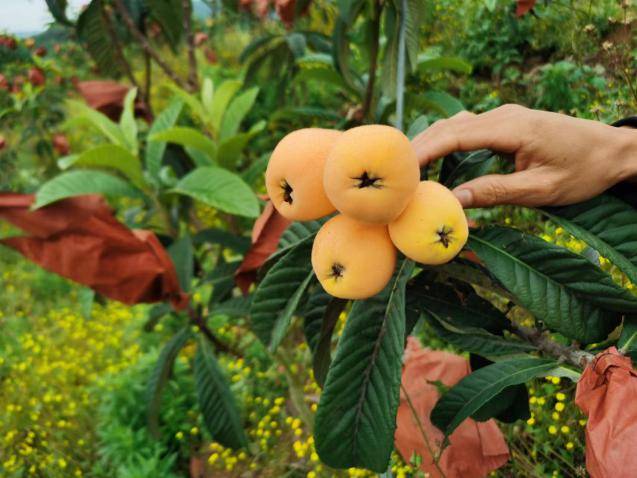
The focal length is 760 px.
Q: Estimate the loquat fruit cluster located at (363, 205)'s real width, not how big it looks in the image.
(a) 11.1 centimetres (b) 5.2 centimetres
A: (a)
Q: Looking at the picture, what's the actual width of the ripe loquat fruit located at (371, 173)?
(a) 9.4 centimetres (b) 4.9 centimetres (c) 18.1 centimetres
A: (b)
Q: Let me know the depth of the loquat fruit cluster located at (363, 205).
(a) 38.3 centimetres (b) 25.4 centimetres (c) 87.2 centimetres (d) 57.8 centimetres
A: (a)
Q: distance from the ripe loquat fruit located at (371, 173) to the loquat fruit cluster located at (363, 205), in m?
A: 0.017 metres
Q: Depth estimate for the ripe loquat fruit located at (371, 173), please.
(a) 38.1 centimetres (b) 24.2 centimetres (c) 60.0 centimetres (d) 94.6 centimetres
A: (a)
